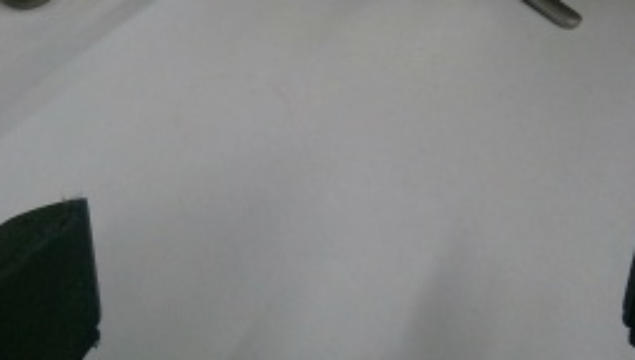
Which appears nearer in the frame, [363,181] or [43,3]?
[363,181]

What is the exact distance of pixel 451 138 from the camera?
19.3 centimetres

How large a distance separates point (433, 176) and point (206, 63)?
0.09 m

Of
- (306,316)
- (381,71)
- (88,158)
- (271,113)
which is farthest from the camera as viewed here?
(381,71)

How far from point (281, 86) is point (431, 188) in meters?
0.07

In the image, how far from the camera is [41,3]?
20.6 centimetres

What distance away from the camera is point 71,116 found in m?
0.18

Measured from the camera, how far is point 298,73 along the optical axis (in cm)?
20.3

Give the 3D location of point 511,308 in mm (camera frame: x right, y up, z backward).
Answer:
(55, -37, -155)

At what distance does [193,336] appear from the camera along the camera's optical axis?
139 mm

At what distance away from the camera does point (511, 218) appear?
0.573 feet

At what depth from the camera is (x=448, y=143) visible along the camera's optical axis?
191 millimetres

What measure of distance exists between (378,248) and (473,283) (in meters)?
0.03

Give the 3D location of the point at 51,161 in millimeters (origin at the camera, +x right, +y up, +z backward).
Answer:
(-82, 6, -165)

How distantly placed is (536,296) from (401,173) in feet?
0.18

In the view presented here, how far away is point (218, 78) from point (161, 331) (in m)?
0.10

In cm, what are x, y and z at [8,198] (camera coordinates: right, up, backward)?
(-8.9, -0.5, -15.5)

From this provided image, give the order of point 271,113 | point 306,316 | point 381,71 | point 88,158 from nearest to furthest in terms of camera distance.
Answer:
point 306,316 < point 88,158 < point 271,113 < point 381,71

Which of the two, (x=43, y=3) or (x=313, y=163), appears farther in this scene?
(x=43, y=3)

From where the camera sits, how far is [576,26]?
244 mm

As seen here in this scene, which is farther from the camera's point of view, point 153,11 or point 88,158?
point 153,11

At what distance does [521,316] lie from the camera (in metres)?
0.15
